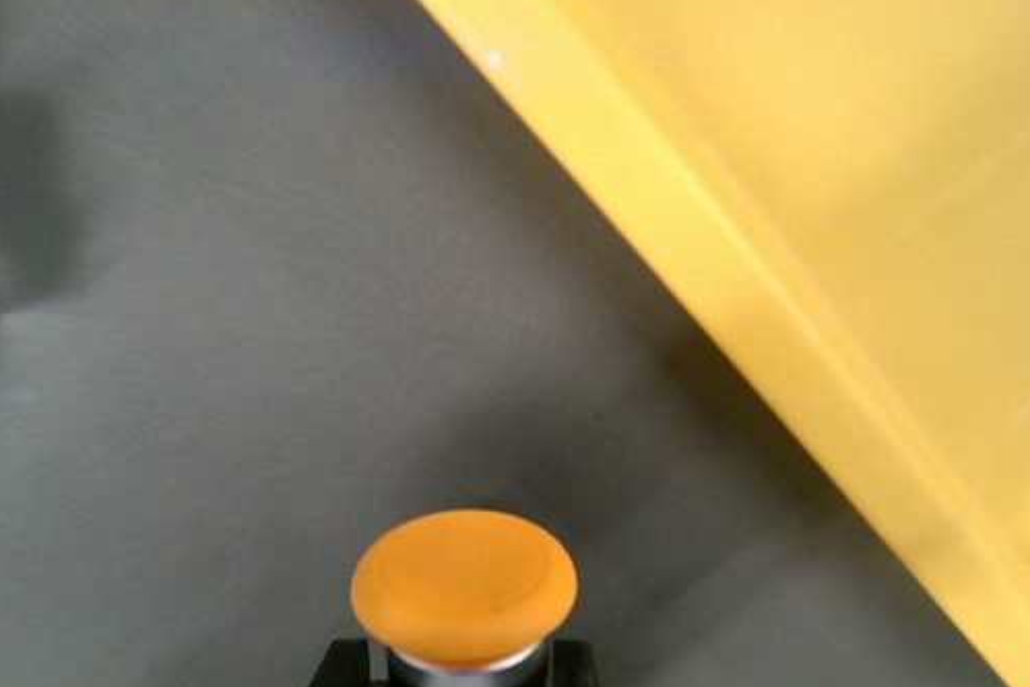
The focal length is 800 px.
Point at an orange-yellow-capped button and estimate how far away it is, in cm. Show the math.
Position in the image: (463, 586)
Endpoints: (351, 589), (576, 589)
Span in pixels = 576 - 351 = 225 px
Physical span ≈ 3.9 cm
Distance = focal length · physical span / span in pixels = 800 · 3.9 / 225 = 13.9 cm
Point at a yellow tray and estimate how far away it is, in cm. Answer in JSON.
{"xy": [863, 133], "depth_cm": 15.8}
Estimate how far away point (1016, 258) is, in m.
0.170
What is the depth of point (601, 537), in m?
0.186
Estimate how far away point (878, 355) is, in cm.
17.5
